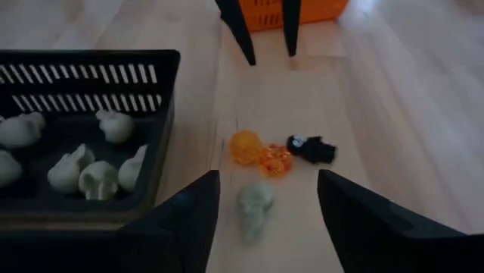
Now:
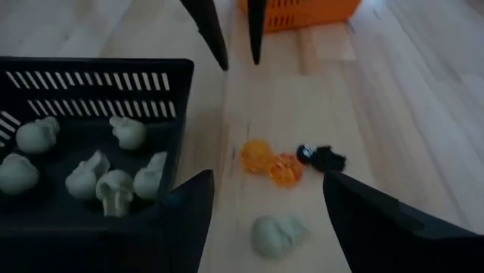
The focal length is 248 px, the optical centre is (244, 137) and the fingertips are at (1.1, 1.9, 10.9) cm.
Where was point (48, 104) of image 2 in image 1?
[33, 99]
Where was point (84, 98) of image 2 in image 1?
[70, 92]
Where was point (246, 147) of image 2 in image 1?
[235, 138]
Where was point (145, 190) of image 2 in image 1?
[129, 181]
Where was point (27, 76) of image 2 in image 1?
[12, 70]
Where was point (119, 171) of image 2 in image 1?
[103, 163]
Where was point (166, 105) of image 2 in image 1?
[154, 98]
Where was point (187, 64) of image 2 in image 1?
[173, 55]
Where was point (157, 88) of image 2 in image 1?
[144, 80]
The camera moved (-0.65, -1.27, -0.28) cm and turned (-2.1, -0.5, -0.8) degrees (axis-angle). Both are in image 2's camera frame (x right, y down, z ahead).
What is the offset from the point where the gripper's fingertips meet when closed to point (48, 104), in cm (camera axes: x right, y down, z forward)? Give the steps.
Same point in image 1: (33, 99)
Lens distortion: small
With the camera's turn undone = (33, 99) rotated by (2.1, 0.5, 0.8) degrees = (36, 87)
Parallax in y = 87 - 104 = -17 px
Pixels from centre = 87 - 137 = -50 px
Depth = (focal length * move down - pixels from centre * move ahead) / parallax = (248 * (-1.27) - (-50) * (-0.28)) / (-17) = (-314.96 - 14) / (-17) = -328.96 / (-17) = 19.4 cm
Right of the camera: about -15.6 cm
Down from the camera: about -2.7 cm
From the fingertips = (right, down, depth) - fingertips = (-15.6, -2.7, 19.4) - (1.1, 1.9, 10.9) = (-16.7, -4.6, 8.5) cm
Between the fingers? no
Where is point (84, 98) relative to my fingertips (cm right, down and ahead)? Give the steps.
Same point in image 1: (70, 92)
Lens distortion: small
With the camera's turn undone = (70, 92) rotated by (2.1, 0.5, 0.8) degrees = (73, 80)
Parallax in y = 80 - 98 = -18 px
Pixels from centre = 80 - 137 = -57 px
Depth = (focal length * move down - pixels from centre * move ahead) / parallax = (248 * (-1.27) - (-57) * (-0.28)) / (-18) = (-314.96 - 15.96) / (-18) = -330.92 / (-18) = 18.4 cm
Right of the camera: about -12.1 cm
Down from the camera: about -3.0 cm
From the fingertips = (right, down, depth) - fingertips = (-12.1, -3.0, 18.4) - (1.1, 1.9, 10.9) = (-13.2, -4.9, 7.5) cm
Between the fingers? no
